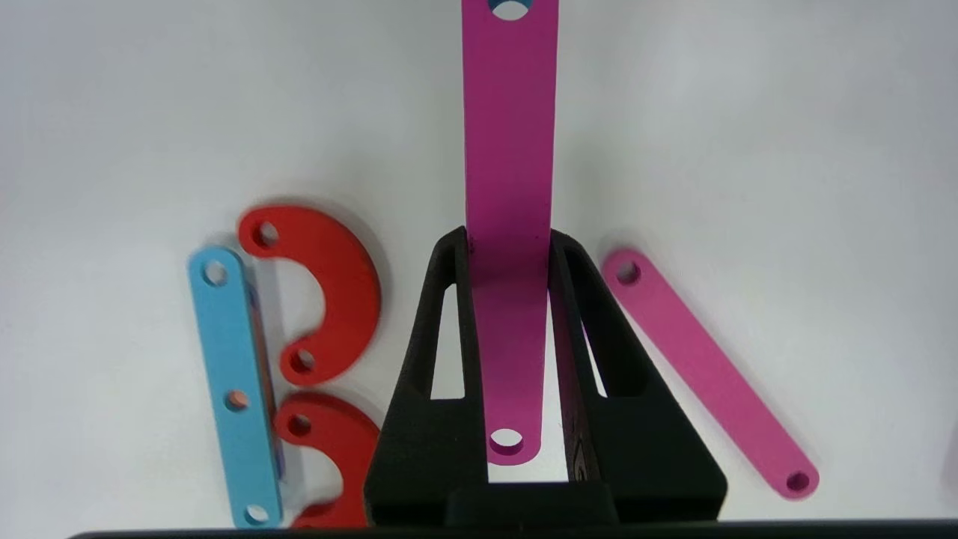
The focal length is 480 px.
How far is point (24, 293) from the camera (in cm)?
19.4
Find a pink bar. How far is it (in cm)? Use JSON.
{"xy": [508, 150], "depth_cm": 11.1}
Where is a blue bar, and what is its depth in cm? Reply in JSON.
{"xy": [233, 382], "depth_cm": 18.3}
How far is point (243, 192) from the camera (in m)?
0.182
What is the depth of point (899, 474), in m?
0.195
